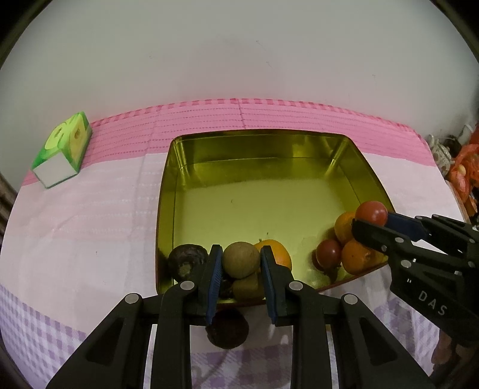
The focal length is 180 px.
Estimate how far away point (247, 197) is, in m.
0.21
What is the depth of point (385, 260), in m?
0.12
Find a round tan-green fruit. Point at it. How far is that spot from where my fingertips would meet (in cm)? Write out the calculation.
Where the fingertips would meet: at (239, 250), depth: about 13.1 cm
Round tan-green fruit: at (241, 259), depth: about 10.6 cm
Ahead = object depth - fingertip depth = 10.6 - 13.1 = -2.5 cm
Right of the fingertips: about 0.1 cm
Down from the fingertips: about -0.1 cm
Distance = sqrt(ahead^2 + right^2 + down^2) = sqrt((-2.5)^2 + 0.1^2 + (-0.1)^2) = 2.5 cm
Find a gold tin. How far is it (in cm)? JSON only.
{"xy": [168, 191], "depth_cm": 17.0}
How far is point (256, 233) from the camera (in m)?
0.18
